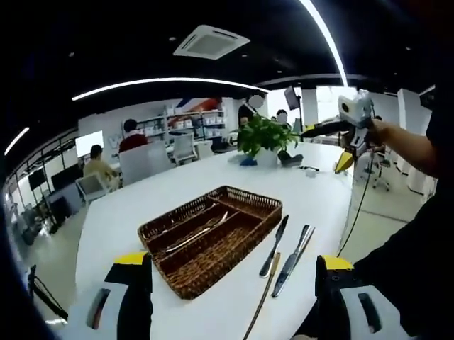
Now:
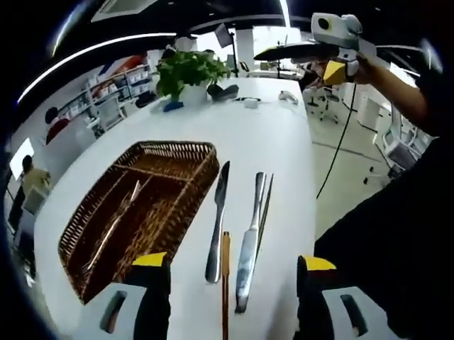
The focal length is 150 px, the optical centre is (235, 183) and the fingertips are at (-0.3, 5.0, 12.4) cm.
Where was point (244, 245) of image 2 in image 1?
[287, 261]
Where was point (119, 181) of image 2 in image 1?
[211, 208]
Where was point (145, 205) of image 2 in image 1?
[229, 227]
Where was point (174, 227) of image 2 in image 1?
[247, 244]
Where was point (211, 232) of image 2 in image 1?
[269, 252]
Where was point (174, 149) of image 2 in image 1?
[253, 198]
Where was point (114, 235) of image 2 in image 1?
[201, 239]
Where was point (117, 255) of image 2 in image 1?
[198, 250]
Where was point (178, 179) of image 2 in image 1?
[257, 217]
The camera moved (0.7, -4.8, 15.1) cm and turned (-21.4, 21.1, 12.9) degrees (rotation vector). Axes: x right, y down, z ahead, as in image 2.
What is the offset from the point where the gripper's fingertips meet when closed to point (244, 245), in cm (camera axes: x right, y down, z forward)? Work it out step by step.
In image 1: (287, 261)
Lens distortion: too large to triangulate
Estimated depth ≈ 18.6 cm
Right of the camera ≈ 1.2 cm
Down from the camera ≈ 8.1 cm
Offset = (right, down, depth) - fingertips = (1.2, 8.1, 18.6) - (-0.3, 5.0, 12.4) = (1.5, 3.1, 6.2) cm
Is that point where the fingertips would close? no
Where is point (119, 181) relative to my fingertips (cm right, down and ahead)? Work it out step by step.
In image 1: (211, 208)
Lens distortion: too large to triangulate
Estimated depth ≈ 23.4 cm
Right of the camera ≈ -23.2 cm
Down from the camera ≈ -0.4 cm
Offset = (right, down, depth) - fingertips = (-23.2, -0.4, 23.4) - (-0.3, 5.0, 12.4) = (-22.9, -5.4, 11.0) cm
Is that point where the fingertips would close? no
